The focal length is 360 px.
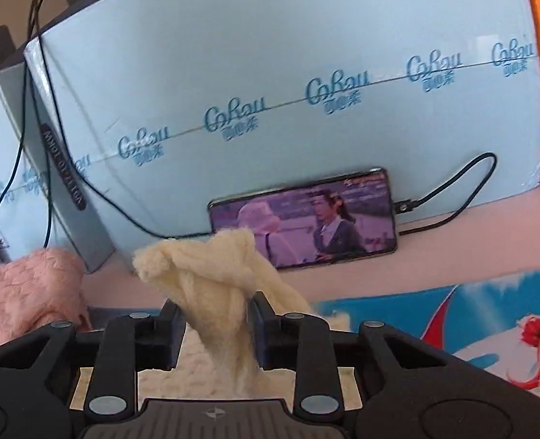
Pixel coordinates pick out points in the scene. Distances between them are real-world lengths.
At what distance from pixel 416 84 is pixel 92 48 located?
0.274 metres

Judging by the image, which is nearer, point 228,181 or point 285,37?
point 285,37

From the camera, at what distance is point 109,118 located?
28.9cm

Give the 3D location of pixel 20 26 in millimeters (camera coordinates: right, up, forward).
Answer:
(-1860, 1512, 1977)

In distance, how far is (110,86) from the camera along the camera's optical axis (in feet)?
0.899

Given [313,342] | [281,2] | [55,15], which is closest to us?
[313,342]

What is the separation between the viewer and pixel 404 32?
0.244m

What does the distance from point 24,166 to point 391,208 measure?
38.4 cm

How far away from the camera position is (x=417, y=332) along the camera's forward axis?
22.0 centimetres

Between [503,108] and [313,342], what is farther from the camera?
[503,108]

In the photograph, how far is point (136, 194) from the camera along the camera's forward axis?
32.6cm

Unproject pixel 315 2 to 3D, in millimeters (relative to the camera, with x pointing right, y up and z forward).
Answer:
(41, 163, 237)

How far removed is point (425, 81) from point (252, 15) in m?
0.148

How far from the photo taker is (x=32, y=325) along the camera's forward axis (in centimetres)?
25.0

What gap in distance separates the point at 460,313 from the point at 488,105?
17.9 centimetres

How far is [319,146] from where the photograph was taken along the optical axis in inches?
11.52

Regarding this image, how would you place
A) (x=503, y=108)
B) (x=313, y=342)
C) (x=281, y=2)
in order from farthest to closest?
(x=503, y=108)
(x=281, y=2)
(x=313, y=342)

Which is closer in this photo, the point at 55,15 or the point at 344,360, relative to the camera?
the point at 344,360

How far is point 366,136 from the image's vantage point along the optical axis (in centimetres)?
28.6

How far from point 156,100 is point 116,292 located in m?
0.210

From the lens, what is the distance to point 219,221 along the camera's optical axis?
32.2 centimetres

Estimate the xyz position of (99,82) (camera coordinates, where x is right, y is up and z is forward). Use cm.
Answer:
(-14.5, 12.1, 27.2)
